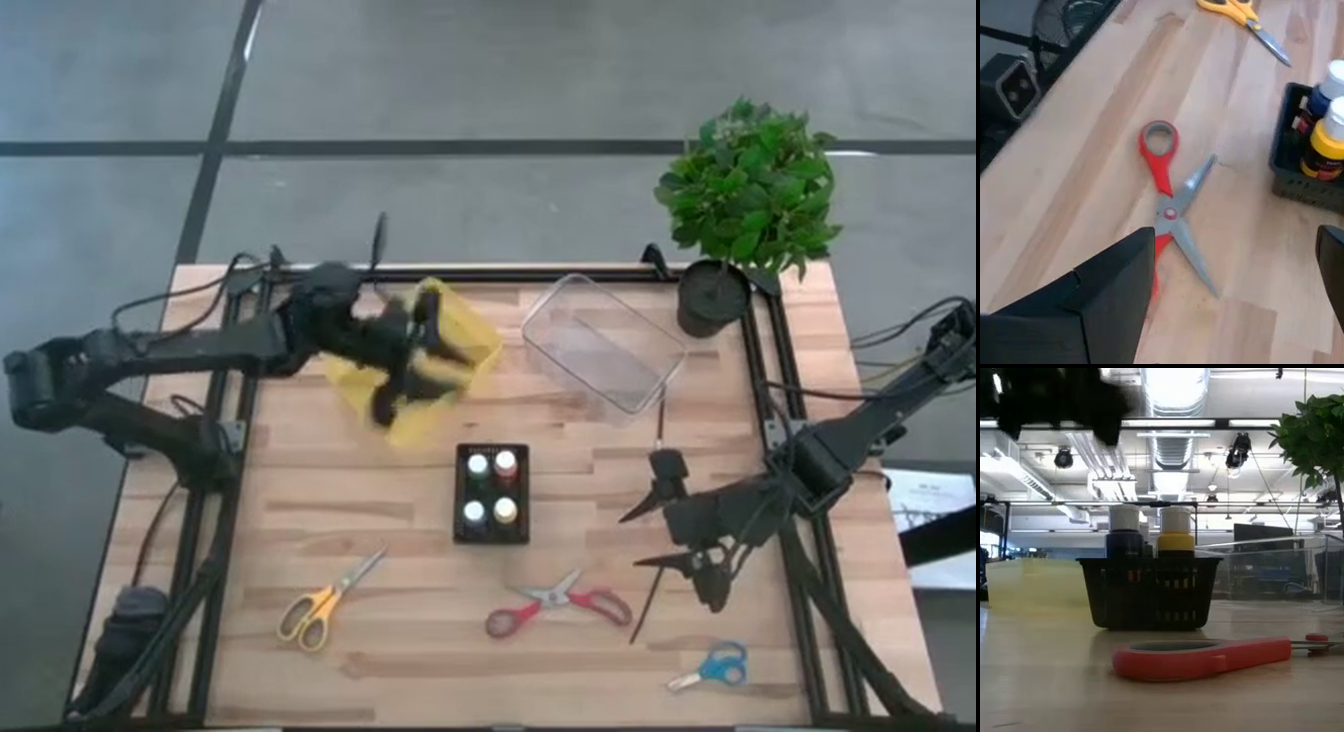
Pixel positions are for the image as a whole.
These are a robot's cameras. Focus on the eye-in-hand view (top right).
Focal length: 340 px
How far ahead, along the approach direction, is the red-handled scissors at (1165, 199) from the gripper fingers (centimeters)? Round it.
Roughly 18 cm

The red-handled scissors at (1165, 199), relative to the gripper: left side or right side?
Left

